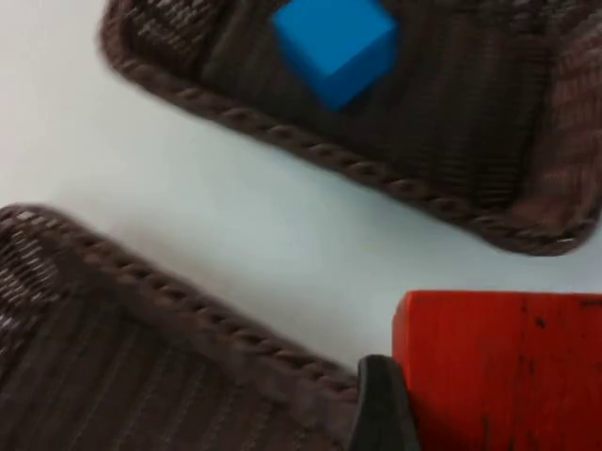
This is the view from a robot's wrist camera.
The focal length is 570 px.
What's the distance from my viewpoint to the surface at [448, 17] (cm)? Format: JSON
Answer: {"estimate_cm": 38.4}
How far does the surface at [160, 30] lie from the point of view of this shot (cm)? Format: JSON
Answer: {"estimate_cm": 35.9}
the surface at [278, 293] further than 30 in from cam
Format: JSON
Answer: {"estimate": false}
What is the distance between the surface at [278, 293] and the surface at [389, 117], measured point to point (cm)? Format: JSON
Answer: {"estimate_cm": 13.3}
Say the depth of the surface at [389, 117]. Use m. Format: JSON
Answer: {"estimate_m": 0.368}
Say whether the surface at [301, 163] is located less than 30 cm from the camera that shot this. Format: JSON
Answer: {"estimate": false}
